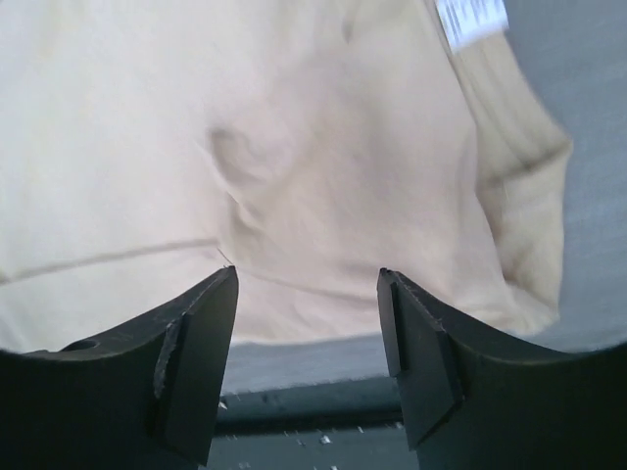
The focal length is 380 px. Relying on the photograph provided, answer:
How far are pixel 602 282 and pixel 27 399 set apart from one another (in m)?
0.262

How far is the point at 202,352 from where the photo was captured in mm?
107

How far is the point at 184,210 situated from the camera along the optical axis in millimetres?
299

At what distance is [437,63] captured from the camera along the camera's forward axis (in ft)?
0.710

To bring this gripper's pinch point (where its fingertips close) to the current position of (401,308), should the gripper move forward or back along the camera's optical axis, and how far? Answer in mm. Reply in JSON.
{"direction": "back", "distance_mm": 26}

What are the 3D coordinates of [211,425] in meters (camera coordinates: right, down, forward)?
(-0.032, 0.058, 0.117)

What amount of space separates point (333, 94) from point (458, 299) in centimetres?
15.2

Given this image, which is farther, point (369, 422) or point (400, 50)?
point (369, 422)

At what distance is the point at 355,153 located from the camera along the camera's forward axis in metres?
0.245

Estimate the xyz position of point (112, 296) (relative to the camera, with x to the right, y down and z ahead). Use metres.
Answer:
(-0.185, 0.056, 0.348)

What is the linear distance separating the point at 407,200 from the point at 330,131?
0.216 feet

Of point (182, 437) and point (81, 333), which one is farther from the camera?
point (81, 333)

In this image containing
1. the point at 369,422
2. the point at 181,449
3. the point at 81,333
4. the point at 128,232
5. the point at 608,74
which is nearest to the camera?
the point at 181,449

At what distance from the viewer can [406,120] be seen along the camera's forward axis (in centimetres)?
23.0

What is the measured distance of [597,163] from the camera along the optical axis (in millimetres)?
204

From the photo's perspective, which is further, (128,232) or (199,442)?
(128,232)

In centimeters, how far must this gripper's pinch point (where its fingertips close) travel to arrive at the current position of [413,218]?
11.8

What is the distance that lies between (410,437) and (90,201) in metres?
0.323

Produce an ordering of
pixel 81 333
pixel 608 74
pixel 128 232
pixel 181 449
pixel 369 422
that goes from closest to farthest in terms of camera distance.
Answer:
1. pixel 181 449
2. pixel 608 74
3. pixel 369 422
4. pixel 128 232
5. pixel 81 333

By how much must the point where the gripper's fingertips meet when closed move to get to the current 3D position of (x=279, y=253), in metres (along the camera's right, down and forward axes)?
(-0.023, -0.004, 0.131)

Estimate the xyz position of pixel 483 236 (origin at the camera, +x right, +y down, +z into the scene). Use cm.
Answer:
(10.2, 0.1, 23.2)

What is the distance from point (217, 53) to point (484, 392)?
26.4cm

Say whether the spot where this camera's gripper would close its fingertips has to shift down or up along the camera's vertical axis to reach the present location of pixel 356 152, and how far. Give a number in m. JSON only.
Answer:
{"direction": "up", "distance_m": 0.070}

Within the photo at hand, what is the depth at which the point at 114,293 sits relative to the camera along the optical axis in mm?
347

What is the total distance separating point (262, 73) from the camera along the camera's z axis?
252mm

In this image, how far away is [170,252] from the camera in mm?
314

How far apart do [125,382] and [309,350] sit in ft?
0.783
